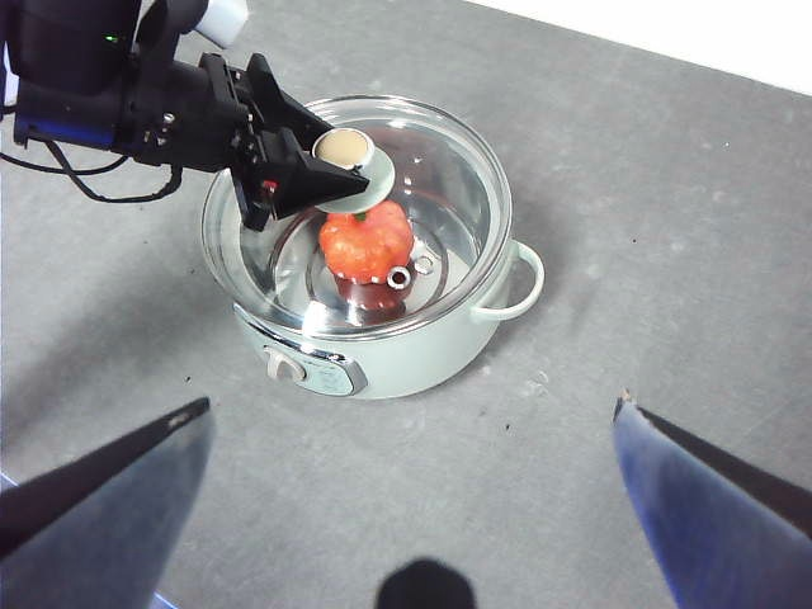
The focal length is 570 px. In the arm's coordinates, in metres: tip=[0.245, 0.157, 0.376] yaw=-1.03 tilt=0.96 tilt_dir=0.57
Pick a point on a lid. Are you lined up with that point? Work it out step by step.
Lid: pixel (452, 193)
Spot straight below the gripper: (426, 600)
Gap right in the image ≈ 0.024 m
Gap up in the image ≈ 0.331 m
Image right, in the arm's axes = (cos(yaw), sin(yaw)) = (cos(-1.03), sin(-1.03)) = (0.515, -0.857)
Image up, in the arm's axes = (-sin(yaw), cos(yaw)) = (0.857, 0.515)
Move = gap right × image right + gap up × image up = 0.024 × (0.515, -0.857) + 0.331 × (0.857, 0.515) = (0.296, 0.150) m
Target = tip + move = (0.245, 0.157) + (0.296, 0.150) = (0.541, 0.307) m
Distance to move = √(0.296² + 0.150²) = 0.332 m
Lined up (within 0.02 m)? 0.332 ≥ 0.02, so no
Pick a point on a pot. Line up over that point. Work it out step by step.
Pot: pixel (331, 336)
Spot straight below the gripper: (426, 600)
Gap right in the image ≈ -0.066 m
Gap up in the image ≈ 0.150 m
Image right, in the arm's axes = (cos(yaw), sin(yaw)) = (cos(-1.03), sin(-1.03)) = (0.515, -0.857)
Image up, in the arm's axes = (-sin(yaw), cos(yaw)) = (0.857, 0.515)
Move = gap right × image right + gap up × image up = -0.066 × (0.515, -0.857) + 0.150 × (0.857, 0.515) = (0.095, 0.134) m
Target = tip + move = (0.245, 0.157) + (0.095, 0.134) = (0.340, 0.291) m
Distance to move = √(0.095² + 0.134²) = 0.164 m
Lined up already (within 0.02 m)? 0.164 ≥ 0.02, so no
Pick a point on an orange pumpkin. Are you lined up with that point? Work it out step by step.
Orange pumpkin: pixel (364, 244)
Spot straight below the gripper: (426, 600)
Gap right in the image ≈ -0.052 m
Gap up in the image ≈ 0.254 m
Image right, in the arm's axes = (cos(yaw), sin(yaw)) = (cos(-1.03), sin(-1.03)) = (0.515, -0.857)
Image up, in the arm's axes = (-sin(yaw), cos(yaw)) = (0.857, 0.515)
Move = gap right × image right + gap up × image up = -0.052 × (0.515, -0.857) + 0.254 × (0.857, 0.515) = (0.191, 0.175) m
Target = tip + move = (0.245, 0.157) + (0.191, 0.175) = (0.436, 0.332) m
Distance to move = √(0.191² + 0.175²) = 0.259 m
Lined up (within 0.02 m)? 0.259 ≥ 0.02, so no
